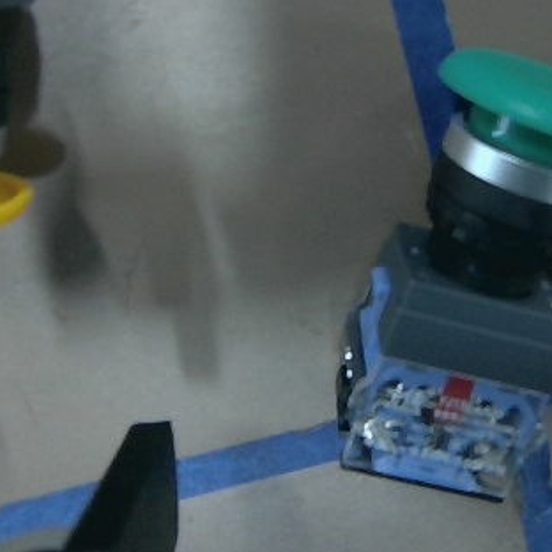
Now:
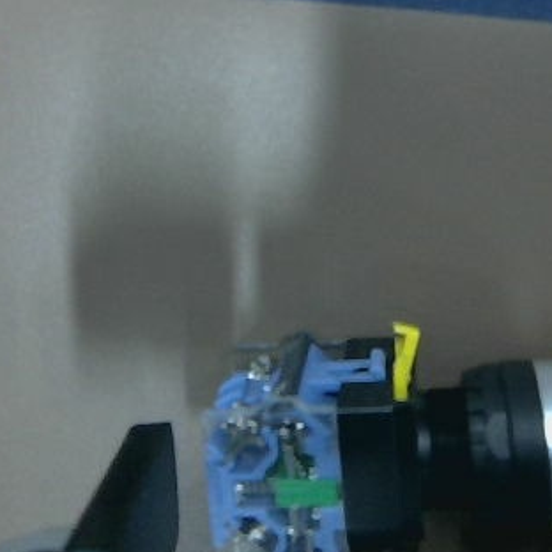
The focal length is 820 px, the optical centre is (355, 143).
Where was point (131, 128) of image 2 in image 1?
out of view
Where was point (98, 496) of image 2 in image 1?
on the gripper
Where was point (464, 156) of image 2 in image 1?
out of view
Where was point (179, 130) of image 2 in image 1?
out of view
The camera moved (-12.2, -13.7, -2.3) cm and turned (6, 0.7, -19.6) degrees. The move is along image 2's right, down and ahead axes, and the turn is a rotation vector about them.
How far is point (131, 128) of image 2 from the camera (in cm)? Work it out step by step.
Same point in image 1: out of view, so can't triangulate
Depth ≈ 16.4 cm
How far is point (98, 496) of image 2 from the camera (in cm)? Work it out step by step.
Same point in image 1: it moves with the camera, so can't triangulate
Depth ≈ 12.0 cm
